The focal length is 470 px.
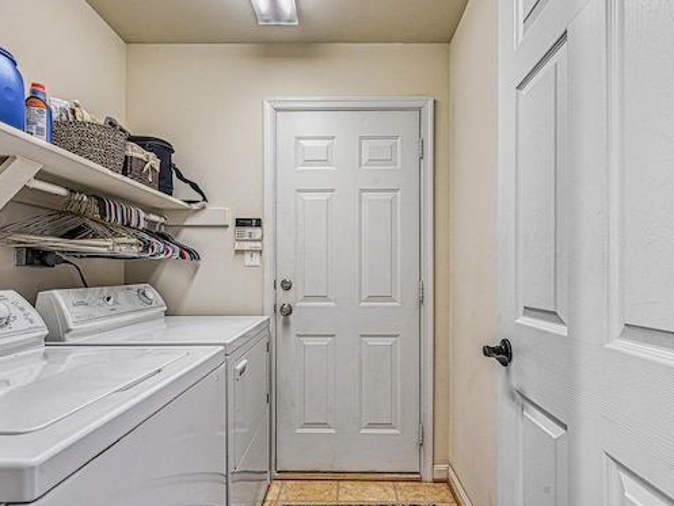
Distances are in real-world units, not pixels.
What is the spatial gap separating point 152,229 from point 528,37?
2.18 metres

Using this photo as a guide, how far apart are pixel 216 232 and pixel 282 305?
1.86ft

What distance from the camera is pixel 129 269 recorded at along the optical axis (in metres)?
2.72

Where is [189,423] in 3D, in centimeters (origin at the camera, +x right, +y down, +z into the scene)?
(-38, 44, 122)

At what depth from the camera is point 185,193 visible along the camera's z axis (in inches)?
107

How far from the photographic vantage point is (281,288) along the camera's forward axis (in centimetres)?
270

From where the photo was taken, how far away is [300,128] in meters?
2.71

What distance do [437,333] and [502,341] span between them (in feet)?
4.95

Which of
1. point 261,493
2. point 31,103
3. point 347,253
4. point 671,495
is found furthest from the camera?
point 347,253

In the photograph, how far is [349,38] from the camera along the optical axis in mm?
2650

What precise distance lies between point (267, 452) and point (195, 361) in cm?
140

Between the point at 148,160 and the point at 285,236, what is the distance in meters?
0.82

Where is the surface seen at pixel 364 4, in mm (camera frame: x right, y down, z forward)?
(134, -1210, 2313)

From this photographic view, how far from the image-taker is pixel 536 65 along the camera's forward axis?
101cm

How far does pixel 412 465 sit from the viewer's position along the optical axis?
2648 mm

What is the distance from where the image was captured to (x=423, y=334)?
265 cm

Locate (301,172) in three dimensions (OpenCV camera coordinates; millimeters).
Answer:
(-199, -456, 2707)

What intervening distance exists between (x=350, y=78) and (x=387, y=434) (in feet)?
6.70

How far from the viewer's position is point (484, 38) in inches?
79.3

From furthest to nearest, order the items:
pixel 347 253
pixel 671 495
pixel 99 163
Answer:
pixel 347 253 > pixel 99 163 > pixel 671 495

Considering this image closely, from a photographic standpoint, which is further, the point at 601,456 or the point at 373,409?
the point at 373,409

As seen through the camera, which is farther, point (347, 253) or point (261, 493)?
point (347, 253)

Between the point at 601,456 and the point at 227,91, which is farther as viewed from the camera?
the point at 227,91
